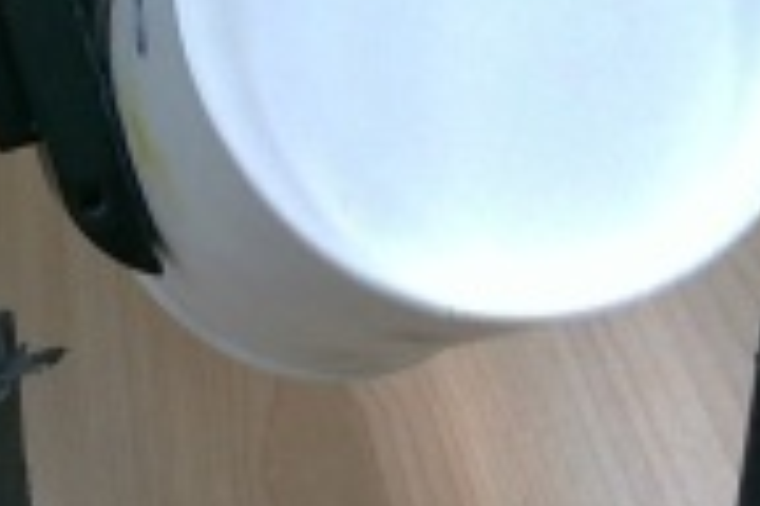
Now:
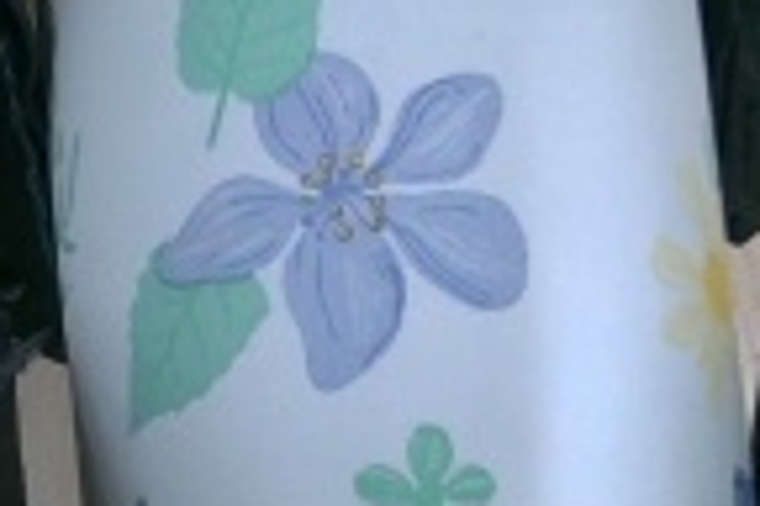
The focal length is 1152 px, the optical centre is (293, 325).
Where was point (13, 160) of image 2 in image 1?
moved
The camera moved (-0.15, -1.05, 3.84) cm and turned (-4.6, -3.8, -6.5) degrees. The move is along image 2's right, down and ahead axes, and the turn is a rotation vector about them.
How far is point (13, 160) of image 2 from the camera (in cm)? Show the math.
Match in image 1: it moved, so can't triangulate
Depth ≈ 10.1 cm
